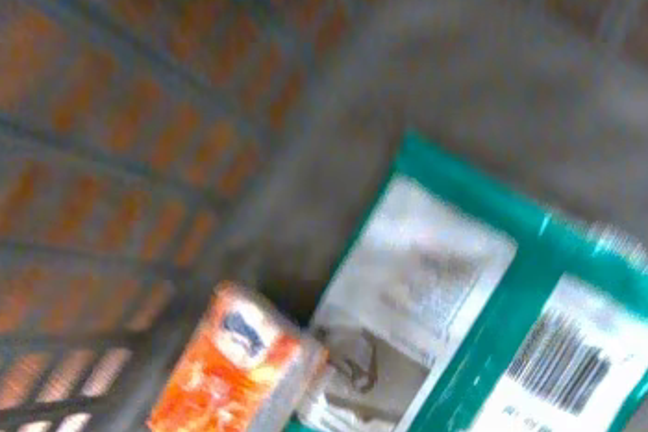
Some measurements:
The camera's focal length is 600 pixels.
Question: Estimate the barcode seen at (560,366)'s real width, not how big it looks in the image. Reply in plain English.
Answer: Maybe 1.3in.

